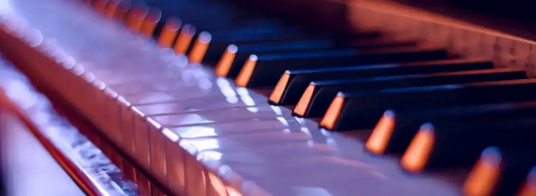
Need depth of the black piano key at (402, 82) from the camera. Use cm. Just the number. 34.4
